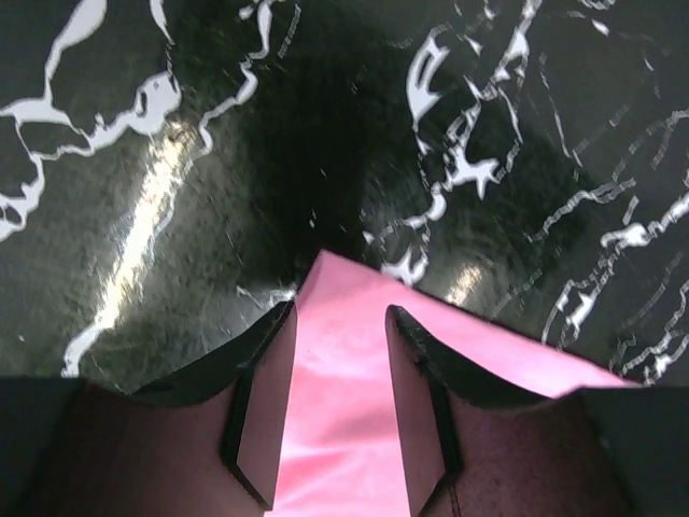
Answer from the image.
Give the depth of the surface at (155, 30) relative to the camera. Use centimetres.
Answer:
Approximately 12.5 cm.
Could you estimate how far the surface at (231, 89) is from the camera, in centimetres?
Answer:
Approximately 13.4 cm.
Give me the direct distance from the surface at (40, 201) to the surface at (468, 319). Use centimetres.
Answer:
Approximately 16.6 cm.
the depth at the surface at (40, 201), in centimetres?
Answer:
Approximately 13.7 cm.
